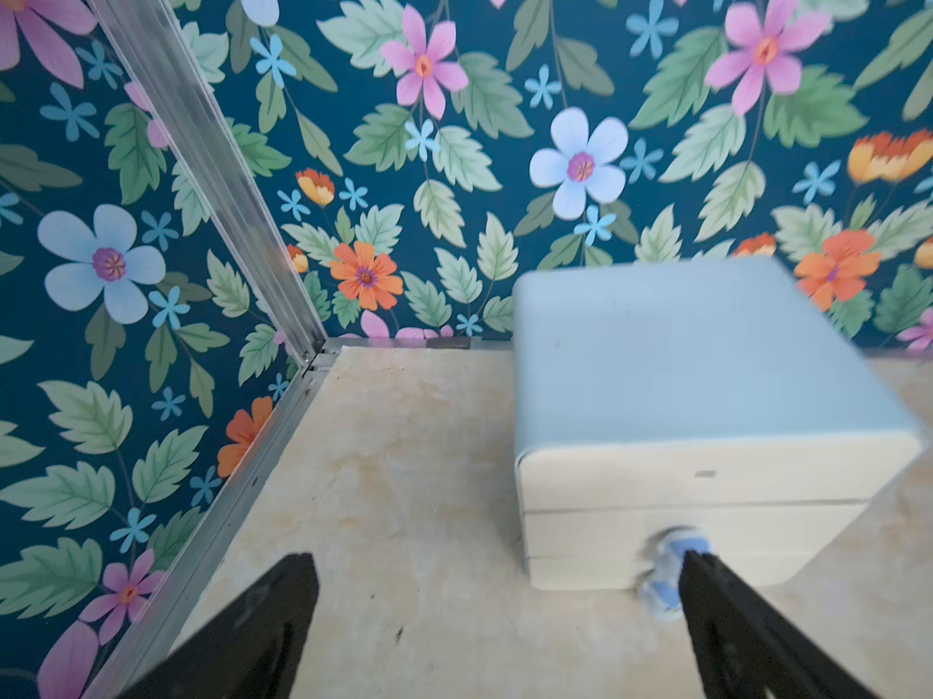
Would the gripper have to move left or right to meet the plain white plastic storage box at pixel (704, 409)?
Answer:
right
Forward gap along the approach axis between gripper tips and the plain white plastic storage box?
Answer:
7.4 centimeters
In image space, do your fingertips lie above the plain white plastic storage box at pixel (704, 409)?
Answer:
no
